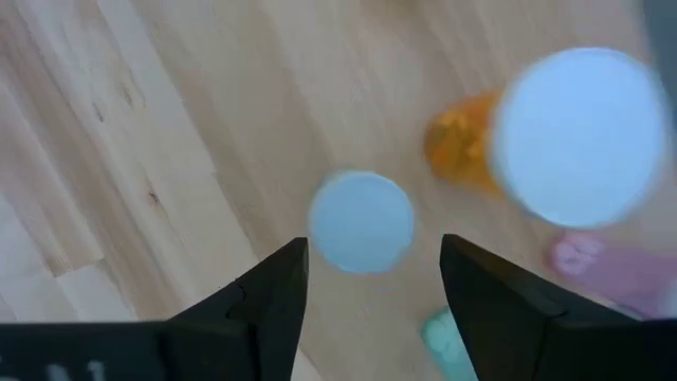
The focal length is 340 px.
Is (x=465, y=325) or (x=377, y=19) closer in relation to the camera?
(x=465, y=325)

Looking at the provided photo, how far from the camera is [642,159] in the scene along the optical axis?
0.08 m

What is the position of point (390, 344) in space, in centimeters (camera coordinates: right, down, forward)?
(2.2, 6.9, 15.3)

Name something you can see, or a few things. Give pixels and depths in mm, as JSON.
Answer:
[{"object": "larger orange bottle", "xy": [575, 138], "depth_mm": 80}, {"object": "small white cap", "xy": [362, 221], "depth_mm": 85}]

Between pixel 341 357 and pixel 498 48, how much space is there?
149 mm

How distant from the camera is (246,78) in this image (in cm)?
13.4

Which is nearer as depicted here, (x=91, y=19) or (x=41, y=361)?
(x=41, y=361)

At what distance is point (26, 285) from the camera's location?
0.908 ft

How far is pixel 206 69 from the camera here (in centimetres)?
13.2

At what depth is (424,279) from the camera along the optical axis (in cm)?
15.0

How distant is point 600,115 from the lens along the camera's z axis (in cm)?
8.0

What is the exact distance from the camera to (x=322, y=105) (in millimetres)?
137

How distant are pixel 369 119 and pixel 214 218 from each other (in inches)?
7.60

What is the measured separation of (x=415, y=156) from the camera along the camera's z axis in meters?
0.14

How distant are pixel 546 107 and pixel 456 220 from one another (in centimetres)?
7.6

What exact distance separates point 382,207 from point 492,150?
0.03m

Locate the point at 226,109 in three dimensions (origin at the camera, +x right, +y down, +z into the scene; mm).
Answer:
(-45, -33, 135)

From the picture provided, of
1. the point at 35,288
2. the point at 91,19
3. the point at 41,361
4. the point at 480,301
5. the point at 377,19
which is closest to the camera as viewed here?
the point at 41,361
